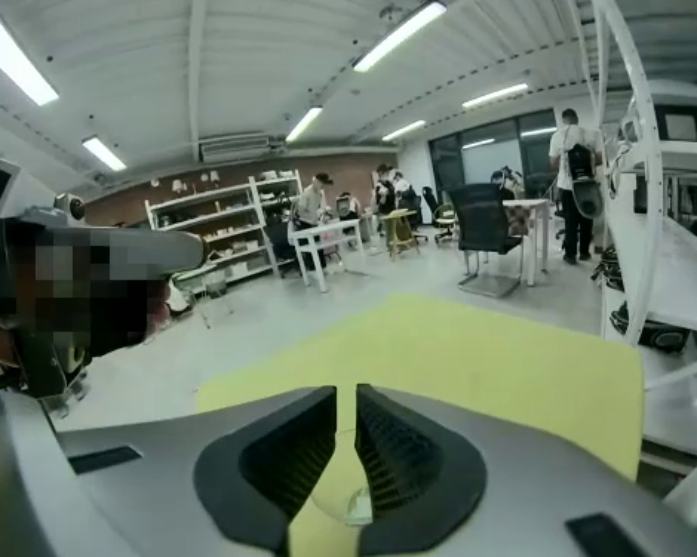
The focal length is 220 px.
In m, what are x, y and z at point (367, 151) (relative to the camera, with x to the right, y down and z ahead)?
(0.493, -3.291, 5.355)

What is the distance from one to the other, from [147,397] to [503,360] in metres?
2.347

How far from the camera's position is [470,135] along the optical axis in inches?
177.86

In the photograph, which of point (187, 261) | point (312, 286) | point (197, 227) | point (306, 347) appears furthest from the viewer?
point (197, 227)

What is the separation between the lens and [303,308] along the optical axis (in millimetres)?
2511

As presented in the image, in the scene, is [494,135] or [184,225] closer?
[184,225]

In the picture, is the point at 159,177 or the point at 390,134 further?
the point at 390,134

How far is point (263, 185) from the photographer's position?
4.201 metres

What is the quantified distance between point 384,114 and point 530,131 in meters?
3.215

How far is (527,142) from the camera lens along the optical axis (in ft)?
12.137

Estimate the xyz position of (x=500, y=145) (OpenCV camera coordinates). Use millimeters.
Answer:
(3488, -3019, 4131)

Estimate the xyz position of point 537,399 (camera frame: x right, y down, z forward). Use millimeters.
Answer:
(277, 177, 249)

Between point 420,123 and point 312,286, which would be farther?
point 420,123

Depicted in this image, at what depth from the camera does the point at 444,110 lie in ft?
13.061

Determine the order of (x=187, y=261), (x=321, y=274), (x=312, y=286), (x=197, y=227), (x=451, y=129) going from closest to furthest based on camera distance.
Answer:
(x=187, y=261) → (x=321, y=274) → (x=312, y=286) → (x=197, y=227) → (x=451, y=129)

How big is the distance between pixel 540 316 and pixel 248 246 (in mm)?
4470

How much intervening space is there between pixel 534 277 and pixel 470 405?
2.282 meters

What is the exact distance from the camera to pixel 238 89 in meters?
2.215

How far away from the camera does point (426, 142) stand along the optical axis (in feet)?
16.778

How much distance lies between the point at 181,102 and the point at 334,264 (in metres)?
3.349

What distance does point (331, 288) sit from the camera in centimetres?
294.7

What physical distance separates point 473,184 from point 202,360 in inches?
111.48

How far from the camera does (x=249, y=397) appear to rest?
14.92 inches
